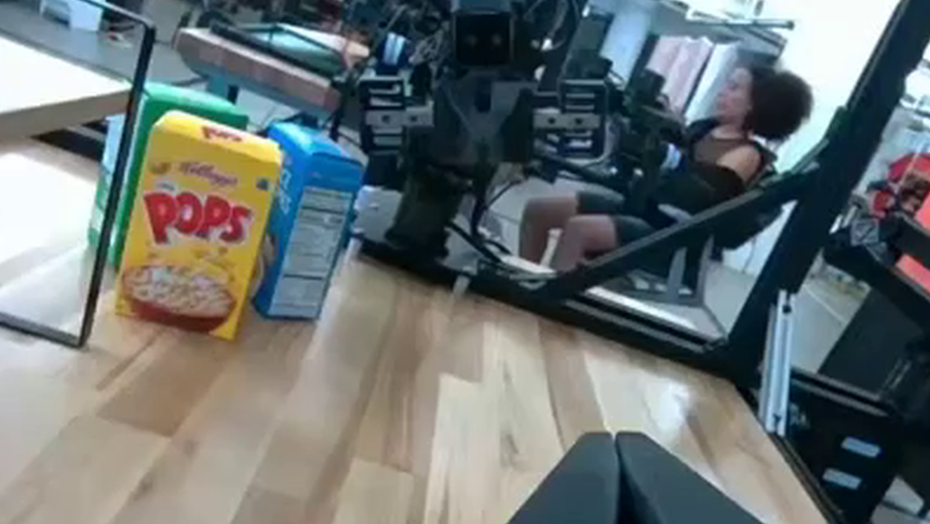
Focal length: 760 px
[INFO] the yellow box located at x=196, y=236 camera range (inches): 17.9
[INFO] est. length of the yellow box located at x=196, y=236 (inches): 5.0
